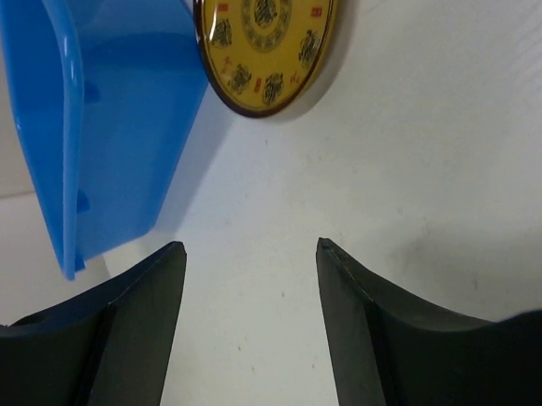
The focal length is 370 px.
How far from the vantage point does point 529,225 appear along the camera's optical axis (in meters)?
0.158

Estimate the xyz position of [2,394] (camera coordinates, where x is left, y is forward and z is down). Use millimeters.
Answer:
(37, 50, 27)

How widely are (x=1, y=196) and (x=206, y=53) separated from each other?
82.1 cm

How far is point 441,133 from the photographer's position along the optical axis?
0.584 ft

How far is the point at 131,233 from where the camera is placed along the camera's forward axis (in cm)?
50.0

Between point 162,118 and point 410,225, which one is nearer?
point 410,225

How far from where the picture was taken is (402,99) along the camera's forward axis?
7.50 inches

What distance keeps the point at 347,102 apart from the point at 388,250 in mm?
91

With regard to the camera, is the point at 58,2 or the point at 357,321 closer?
the point at 357,321

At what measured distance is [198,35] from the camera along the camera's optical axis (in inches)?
11.71

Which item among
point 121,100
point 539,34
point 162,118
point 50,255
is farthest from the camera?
point 50,255

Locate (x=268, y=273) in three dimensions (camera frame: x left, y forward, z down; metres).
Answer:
(0.002, 0.326, 0.062)

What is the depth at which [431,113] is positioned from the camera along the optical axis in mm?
180

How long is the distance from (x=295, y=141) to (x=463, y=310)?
0.479 feet

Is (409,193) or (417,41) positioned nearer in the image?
(417,41)

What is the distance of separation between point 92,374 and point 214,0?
285 mm

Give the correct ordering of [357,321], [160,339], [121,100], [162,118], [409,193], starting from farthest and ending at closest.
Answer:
[162,118] → [121,100] → [409,193] → [160,339] → [357,321]

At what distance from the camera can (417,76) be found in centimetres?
18.2

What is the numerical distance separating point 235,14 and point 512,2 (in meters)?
0.187

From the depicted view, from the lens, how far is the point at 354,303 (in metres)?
0.087

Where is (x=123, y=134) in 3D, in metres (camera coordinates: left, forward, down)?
(0.126, 0.313, -0.059)

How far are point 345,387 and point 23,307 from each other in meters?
0.946

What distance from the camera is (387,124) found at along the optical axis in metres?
0.201
